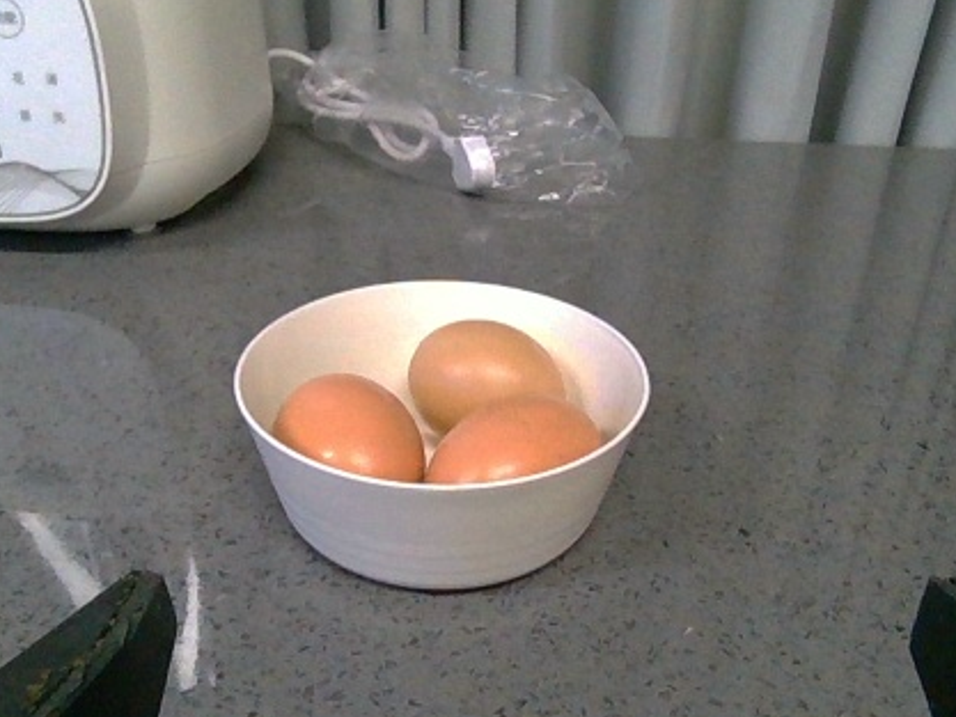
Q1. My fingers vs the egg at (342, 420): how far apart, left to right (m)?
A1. left: 0.039 metres

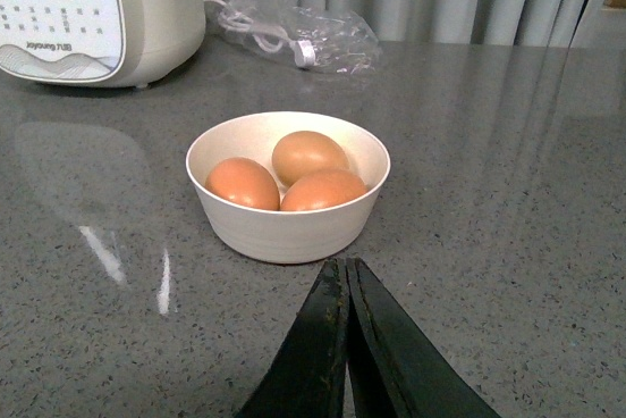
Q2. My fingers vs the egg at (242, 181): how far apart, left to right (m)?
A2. left: 0.039 metres

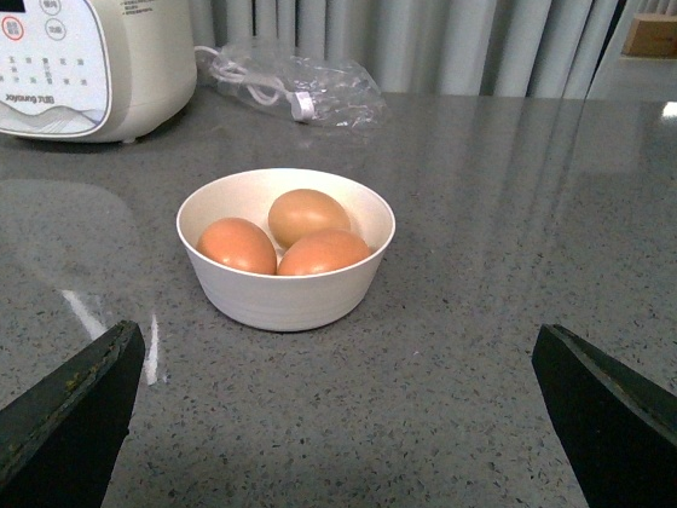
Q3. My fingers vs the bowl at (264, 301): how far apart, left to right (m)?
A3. left: 0.021 metres

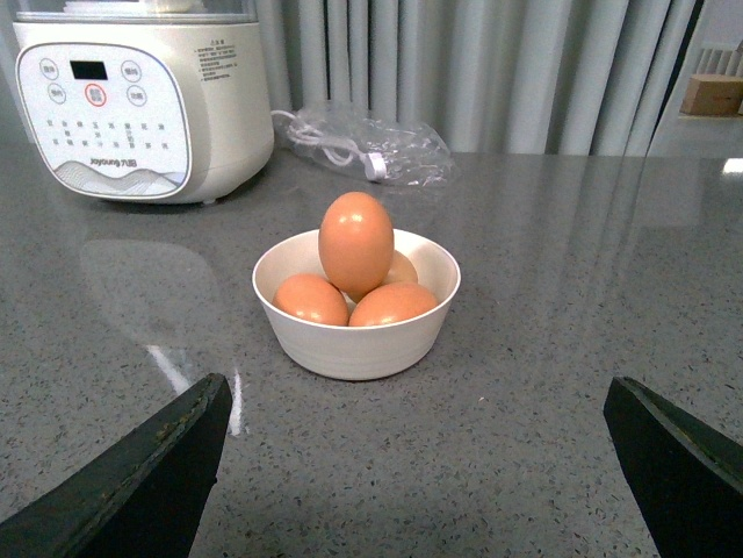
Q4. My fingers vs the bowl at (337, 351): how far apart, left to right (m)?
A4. left: 0.026 metres

